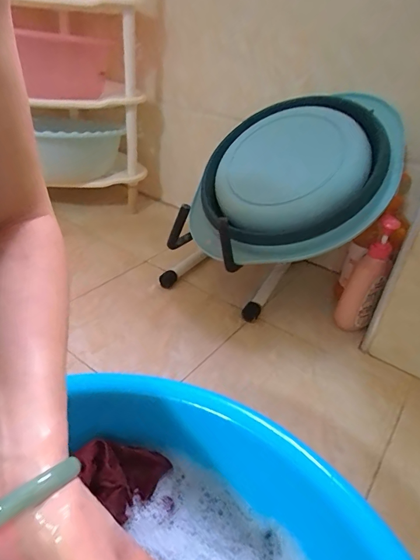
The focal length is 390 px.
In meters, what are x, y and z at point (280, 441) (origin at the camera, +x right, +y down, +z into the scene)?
(0.064, 0.147, 0.351)

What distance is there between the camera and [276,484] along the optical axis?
0.343 meters

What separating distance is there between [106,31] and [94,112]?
0.730 feet

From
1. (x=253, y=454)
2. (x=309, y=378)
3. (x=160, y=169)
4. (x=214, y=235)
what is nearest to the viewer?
(x=253, y=454)

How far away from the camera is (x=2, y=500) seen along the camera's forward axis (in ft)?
0.712

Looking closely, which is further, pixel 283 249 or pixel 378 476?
pixel 283 249

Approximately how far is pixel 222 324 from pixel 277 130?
0.386m

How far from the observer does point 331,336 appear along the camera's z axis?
0.764 m

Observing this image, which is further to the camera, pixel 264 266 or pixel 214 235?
pixel 264 266

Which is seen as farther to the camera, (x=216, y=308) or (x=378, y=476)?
(x=216, y=308)

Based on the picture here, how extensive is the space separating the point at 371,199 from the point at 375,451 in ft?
1.229

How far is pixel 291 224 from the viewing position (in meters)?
0.685

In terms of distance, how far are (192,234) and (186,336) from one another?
196 mm

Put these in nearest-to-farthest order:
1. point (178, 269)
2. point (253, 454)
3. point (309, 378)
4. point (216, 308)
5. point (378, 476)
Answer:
point (253, 454), point (378, 476), point (309, 378), point (216, 308), point (178, 269)

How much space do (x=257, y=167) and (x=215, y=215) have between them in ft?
0.497

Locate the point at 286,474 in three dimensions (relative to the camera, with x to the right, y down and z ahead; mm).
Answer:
(67, 169, 337)

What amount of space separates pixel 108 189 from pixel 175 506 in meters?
0.890

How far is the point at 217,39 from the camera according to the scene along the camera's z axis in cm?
87.1

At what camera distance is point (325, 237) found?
25.73 inches

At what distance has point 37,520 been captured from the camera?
21.5cm

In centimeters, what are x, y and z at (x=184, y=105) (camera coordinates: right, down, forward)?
(-6.6, -45.7, 101.4)

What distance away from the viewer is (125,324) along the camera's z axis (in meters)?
0.724

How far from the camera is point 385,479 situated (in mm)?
512
